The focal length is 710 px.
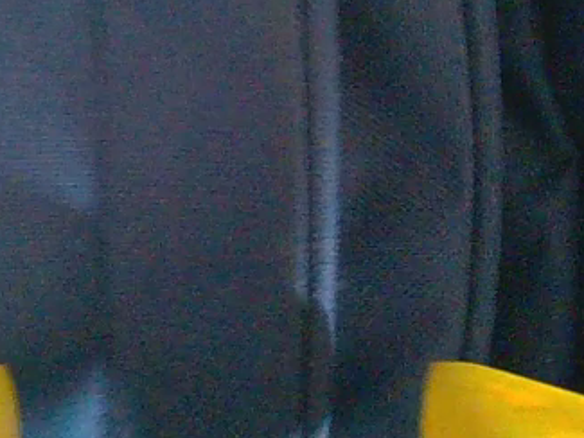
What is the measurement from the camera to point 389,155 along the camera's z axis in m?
0.105

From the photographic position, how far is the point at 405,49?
9.8 centimetres

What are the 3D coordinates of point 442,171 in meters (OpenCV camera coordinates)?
(0.021, -0.007, 0.101)

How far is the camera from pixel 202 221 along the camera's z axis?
0.300 feet

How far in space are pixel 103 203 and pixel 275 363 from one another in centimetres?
3.0

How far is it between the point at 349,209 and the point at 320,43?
0.022m

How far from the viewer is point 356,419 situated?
0.102 metres

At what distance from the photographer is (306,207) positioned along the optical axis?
91 mm

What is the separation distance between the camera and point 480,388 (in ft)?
0.282

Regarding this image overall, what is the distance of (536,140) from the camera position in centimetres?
12.0

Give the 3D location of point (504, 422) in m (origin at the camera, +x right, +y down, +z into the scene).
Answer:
(0.022, 0.021, 0.079)

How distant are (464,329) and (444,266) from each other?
0.010m

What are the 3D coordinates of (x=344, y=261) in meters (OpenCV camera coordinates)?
(0.007, 0.005, 0.096)

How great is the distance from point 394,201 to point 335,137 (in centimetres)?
1.3

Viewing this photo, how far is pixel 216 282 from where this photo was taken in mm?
92

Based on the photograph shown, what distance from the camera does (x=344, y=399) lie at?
10.0 cm

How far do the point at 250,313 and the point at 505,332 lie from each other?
0.049m
